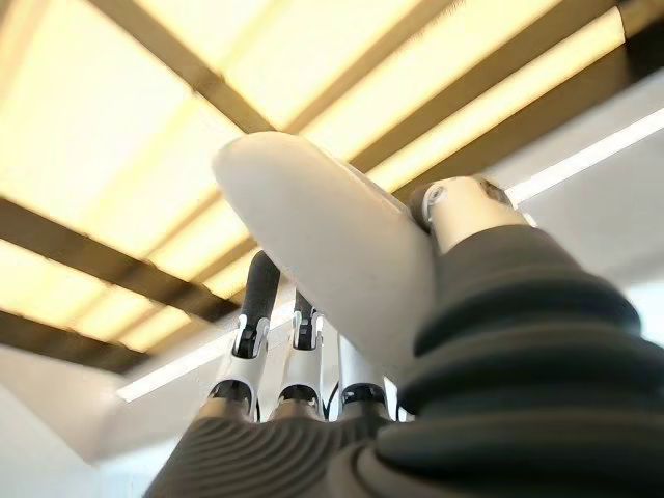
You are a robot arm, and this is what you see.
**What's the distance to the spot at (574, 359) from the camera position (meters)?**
0.044 m, roughly.

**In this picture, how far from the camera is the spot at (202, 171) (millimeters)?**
That's 631 mm.

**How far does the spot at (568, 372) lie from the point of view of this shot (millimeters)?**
The spot at (568, 372) sits about 44 mm away.

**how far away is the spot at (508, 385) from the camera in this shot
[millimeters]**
The depth is 47 mm.

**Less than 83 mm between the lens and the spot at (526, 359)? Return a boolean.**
true

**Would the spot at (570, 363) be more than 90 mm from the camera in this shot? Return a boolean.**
false

